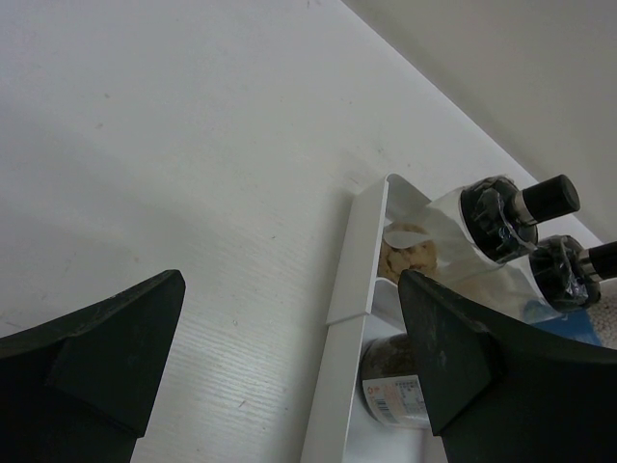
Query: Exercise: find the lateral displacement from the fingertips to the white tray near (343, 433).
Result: right by 2.7 cm
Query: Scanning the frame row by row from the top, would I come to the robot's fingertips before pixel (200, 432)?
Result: yes
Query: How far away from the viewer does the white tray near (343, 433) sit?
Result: approx. 19.7 cm
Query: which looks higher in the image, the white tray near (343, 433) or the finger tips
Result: the finger tips
